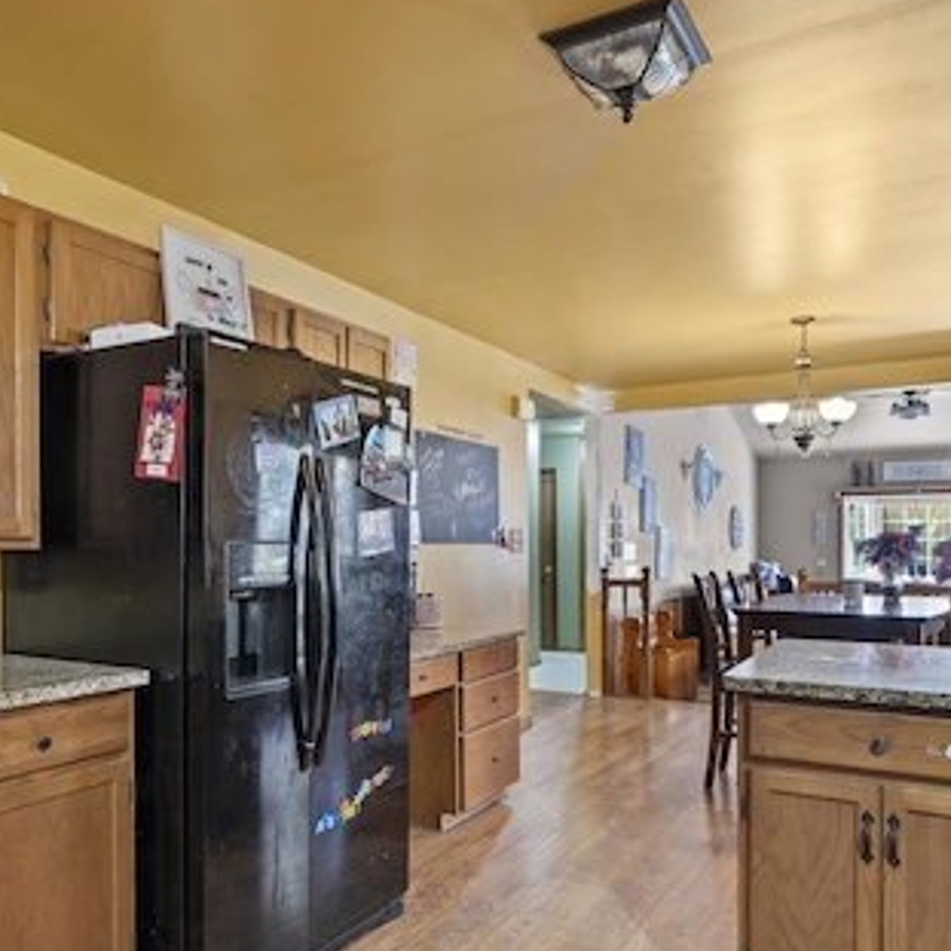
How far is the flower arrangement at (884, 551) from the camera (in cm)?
459.8
